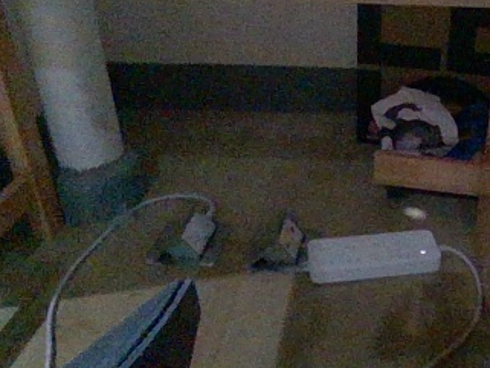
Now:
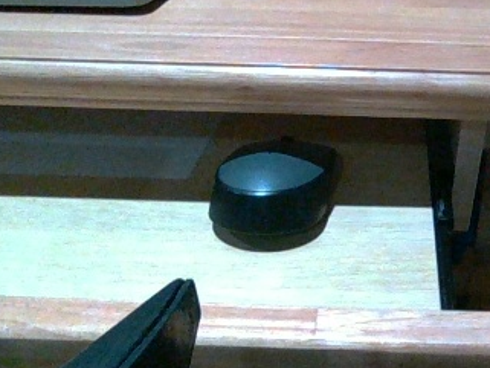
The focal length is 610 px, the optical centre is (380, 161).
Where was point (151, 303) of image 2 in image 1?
on the gripper
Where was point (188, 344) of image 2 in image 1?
on the gripper
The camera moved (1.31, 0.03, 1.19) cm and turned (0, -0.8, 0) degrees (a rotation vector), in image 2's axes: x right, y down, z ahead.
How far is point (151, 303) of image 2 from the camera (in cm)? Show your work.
Match in image 1: it moves with the camera, so can't triangulate
Estimated depth ≈ 8.9 cm
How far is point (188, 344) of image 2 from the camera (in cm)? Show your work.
Match in image 1: it moves with the camera, so can't triangulate
Estimated depth ≈ 10.2 cm
